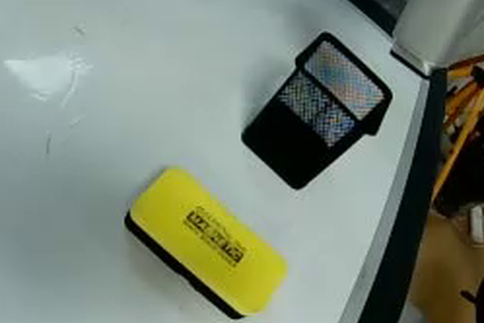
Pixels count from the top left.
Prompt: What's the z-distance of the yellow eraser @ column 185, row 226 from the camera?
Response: approximately 26.6 centimeters

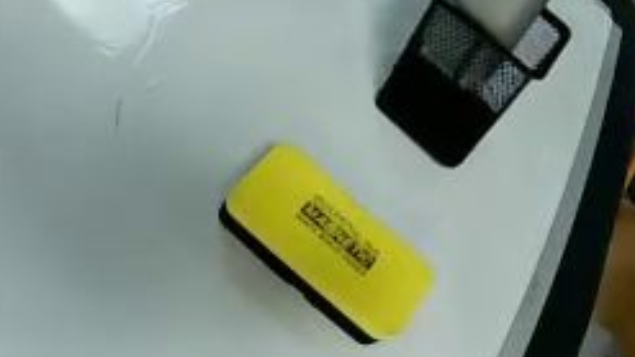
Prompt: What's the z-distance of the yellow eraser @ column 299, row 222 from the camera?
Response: approximately 26.6 centimeters

